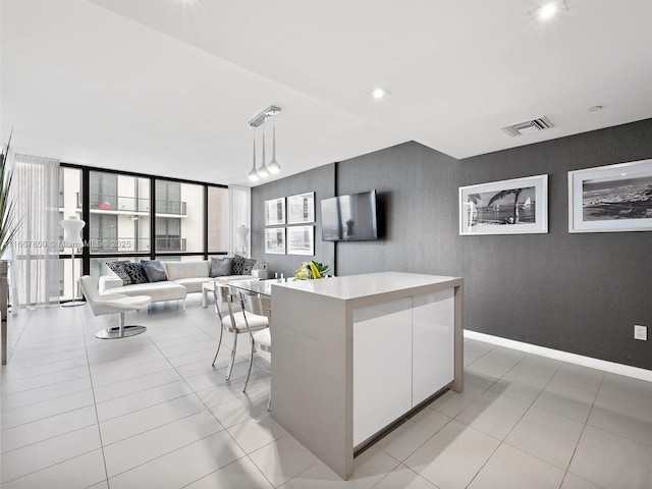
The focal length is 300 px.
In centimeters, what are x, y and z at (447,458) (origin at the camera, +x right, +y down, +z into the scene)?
(66, 116, 163)

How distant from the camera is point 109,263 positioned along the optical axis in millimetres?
5270

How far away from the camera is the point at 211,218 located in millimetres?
7508

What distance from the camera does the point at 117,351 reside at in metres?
3.21

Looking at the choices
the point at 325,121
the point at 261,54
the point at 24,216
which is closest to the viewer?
the point at 261,54

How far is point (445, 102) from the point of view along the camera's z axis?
2.37 m

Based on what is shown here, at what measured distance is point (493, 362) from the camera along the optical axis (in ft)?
9.84

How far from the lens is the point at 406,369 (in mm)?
1892

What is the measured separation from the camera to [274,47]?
68.1 inches

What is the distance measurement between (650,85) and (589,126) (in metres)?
0.71

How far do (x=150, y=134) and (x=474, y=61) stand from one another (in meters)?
3.97

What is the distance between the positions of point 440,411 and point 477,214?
240cm

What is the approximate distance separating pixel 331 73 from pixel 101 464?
8.53ft

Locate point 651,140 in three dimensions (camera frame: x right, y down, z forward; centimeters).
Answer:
(281, -90, 261)

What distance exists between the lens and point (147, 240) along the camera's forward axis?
664 centimetres

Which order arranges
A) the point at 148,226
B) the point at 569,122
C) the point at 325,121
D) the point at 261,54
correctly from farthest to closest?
the point at 148,226
the point at 325,121
the point at 569,122
the point at 261,54

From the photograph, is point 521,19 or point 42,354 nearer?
point 521,19

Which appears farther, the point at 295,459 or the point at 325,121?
the point at 325,121

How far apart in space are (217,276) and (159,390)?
4.21 meters

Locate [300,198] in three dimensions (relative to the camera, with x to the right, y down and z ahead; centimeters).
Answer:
(-53, -95, 621)

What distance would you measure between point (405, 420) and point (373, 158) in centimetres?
380

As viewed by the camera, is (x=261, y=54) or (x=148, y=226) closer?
(x=261, y=54)

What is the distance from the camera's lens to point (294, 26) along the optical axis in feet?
5.20
